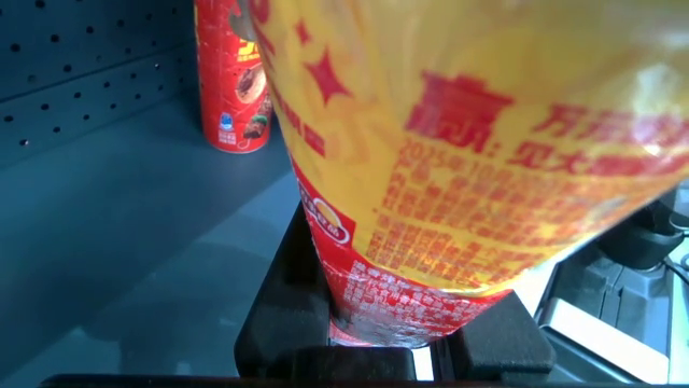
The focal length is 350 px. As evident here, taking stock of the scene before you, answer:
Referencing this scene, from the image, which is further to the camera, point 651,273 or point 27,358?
point 651,273

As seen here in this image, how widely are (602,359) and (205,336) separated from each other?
36.0 cm

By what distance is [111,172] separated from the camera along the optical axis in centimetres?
26.7

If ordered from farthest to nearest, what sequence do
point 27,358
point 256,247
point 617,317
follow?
point 617,317
point 256,247
point 27,358

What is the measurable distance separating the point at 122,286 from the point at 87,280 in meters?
0.02

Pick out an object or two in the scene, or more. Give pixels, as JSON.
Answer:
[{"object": "standing can", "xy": [231, 86]}]

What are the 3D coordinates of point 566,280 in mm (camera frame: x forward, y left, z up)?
(391, -247, -89)

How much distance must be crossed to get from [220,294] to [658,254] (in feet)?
1.51

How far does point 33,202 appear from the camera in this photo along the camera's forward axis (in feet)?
0.77

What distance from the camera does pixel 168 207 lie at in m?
0.26

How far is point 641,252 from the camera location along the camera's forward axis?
0.40 metres

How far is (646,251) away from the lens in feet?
1.29

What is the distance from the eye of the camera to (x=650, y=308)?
386mm

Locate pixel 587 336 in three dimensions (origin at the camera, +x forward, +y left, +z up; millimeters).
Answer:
(347, -240, -134)

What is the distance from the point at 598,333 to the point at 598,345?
0.042ft

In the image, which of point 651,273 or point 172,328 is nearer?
point 172,328

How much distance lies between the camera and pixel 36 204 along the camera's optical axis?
0.775ft

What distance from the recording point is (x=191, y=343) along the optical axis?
0.698ft
